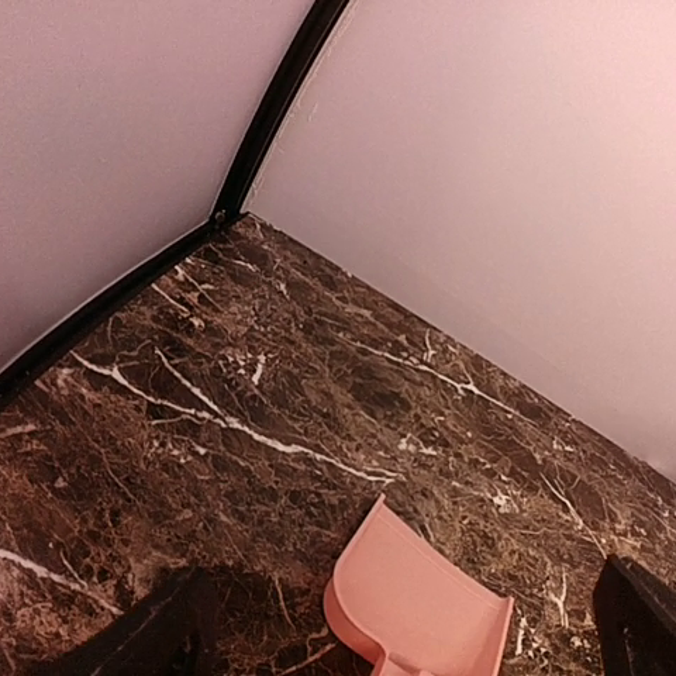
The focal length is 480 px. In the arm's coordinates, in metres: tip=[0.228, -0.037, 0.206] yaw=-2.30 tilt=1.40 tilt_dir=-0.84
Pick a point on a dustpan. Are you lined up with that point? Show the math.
Dustpan: pixel (400, 604)
Spot straight below the gripper: below the picture
Gap right in the picture: about 0.124 m
Gap up in the picture: about 0.099 m
Picture right, in the arm's axes = (cos(yaw), sin(yaw)) = (cos(-2.30), sin(-2.30)) = (-0.666, -0.746)
Picture up, in the arm's axes = (-sin(yaw), cos(yaw)) = (0.746, -0.666)
Move = gap right * picture right + gap up * picture up = 0.124 * (-0.666, -0.746) + 0.099 * (0.746, -0.666) = (-0.009, -0.158) m
Goal = tip + move = (0.228, -0.037) + (-0.009, -0.158) = (0.219, -0.195) m
Distance to move = sqrt((-0.009)^2 + (-0.158)^2) = 0.158 m
Lined up (within 0.02 m)? 0.158 >= 0.02, so no
